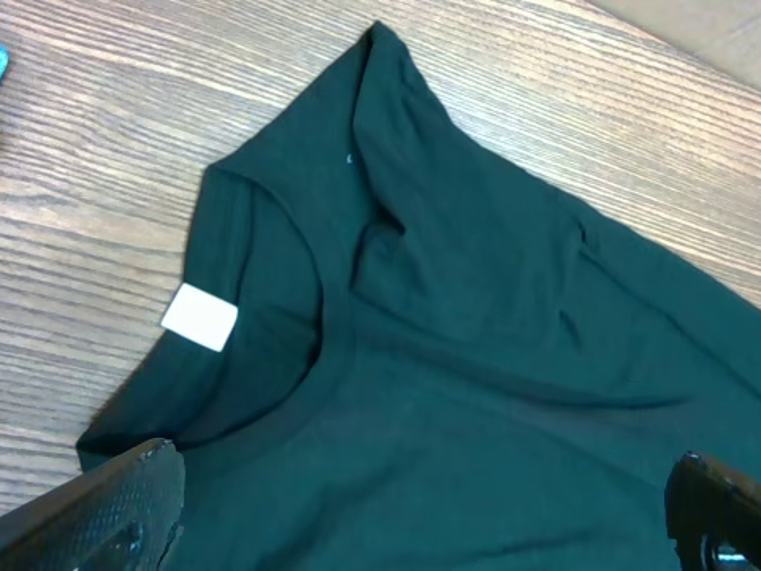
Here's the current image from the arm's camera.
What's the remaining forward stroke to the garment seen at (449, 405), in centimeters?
20.3 cm forward.

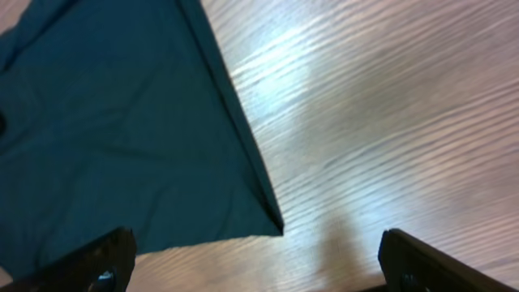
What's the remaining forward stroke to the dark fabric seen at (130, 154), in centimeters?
28.9 cm forward.

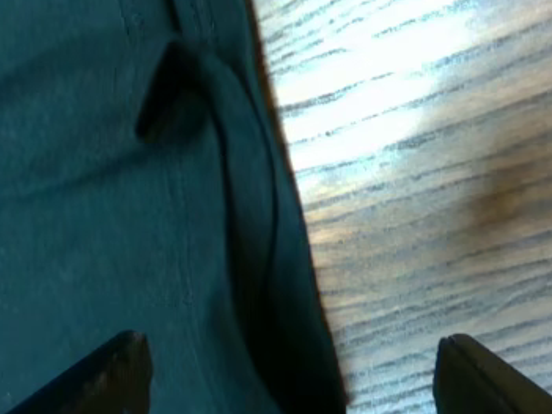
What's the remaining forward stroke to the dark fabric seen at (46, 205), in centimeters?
7.3 cm forward.

